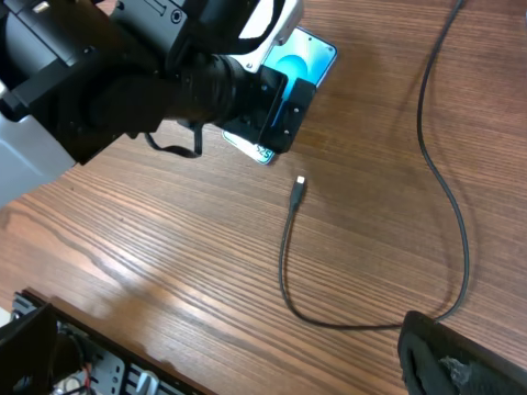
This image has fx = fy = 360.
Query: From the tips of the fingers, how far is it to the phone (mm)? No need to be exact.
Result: Around 354 mm
